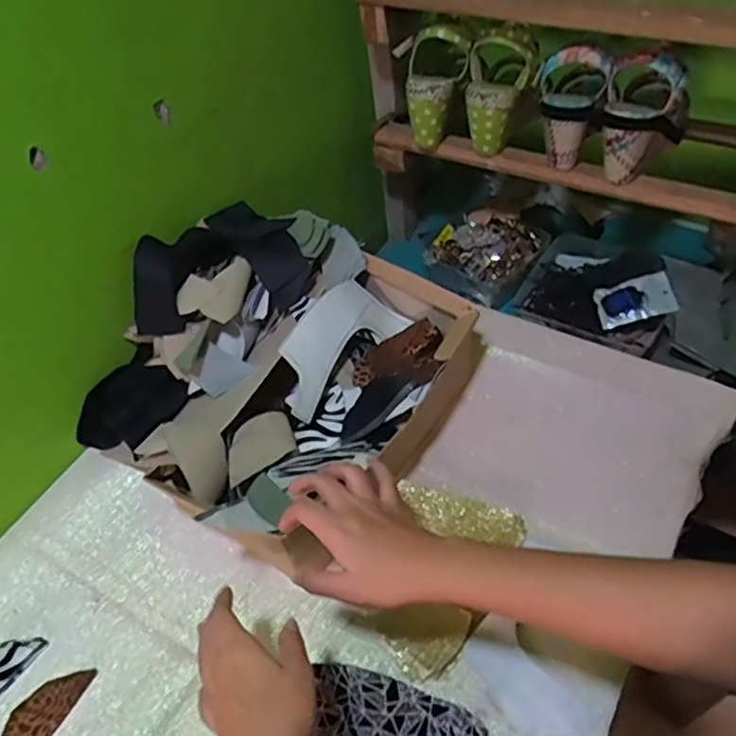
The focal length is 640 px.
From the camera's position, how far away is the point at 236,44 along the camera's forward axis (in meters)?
0.752

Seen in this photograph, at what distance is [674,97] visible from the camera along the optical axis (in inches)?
27.78

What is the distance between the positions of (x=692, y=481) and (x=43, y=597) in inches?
26.15

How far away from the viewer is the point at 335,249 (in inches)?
30.35

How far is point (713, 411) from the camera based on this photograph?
68.8 centimetres

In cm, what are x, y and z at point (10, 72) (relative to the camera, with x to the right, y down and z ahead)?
(-33.5, -27.7, 59.9)

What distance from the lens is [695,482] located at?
0.652 meters

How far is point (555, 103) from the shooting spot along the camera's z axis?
747 mm

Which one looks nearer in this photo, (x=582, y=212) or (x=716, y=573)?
(x=716, y=573)

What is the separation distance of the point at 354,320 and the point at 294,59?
369 millimetres

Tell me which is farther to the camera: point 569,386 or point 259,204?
point 259,204

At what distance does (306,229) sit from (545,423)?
1.162 ft

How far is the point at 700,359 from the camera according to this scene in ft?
2.822

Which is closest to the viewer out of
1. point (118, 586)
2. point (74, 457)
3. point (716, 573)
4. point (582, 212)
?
point (716, 573)

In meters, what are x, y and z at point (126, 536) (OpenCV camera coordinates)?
(-0.254, 0.178, 0.672)

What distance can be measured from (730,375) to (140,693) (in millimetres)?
798

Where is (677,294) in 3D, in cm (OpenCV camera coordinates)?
(42.6, -10.1, 87.9)

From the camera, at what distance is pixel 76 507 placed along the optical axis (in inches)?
27.60

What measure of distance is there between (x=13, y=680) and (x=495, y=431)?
53.6 centimetres

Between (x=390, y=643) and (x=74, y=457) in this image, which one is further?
(x=74, y=457)

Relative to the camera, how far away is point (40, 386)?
0.688 meters

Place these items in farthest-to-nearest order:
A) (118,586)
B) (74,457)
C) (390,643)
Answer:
(74,457)
(118,586)
(390,643)
